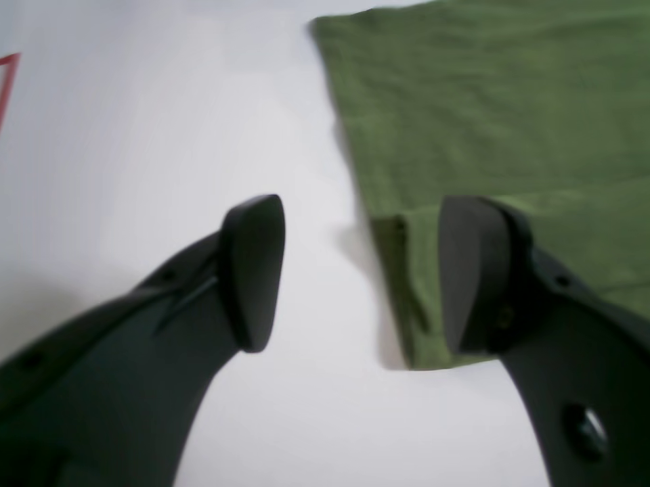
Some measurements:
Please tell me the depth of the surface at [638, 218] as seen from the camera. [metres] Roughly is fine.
0.22
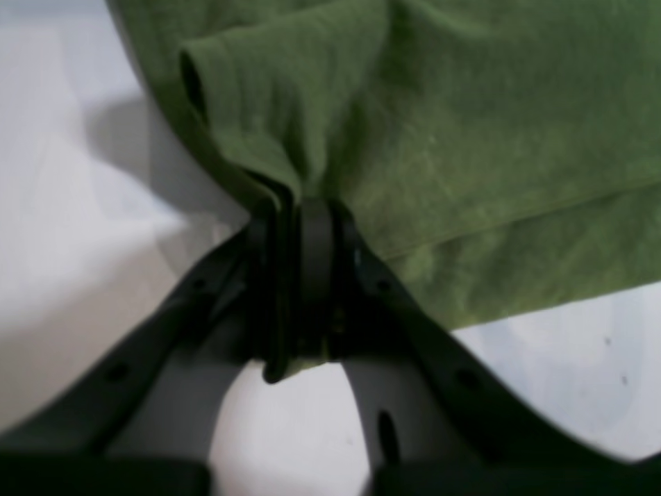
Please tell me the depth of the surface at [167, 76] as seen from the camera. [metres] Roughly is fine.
0.12
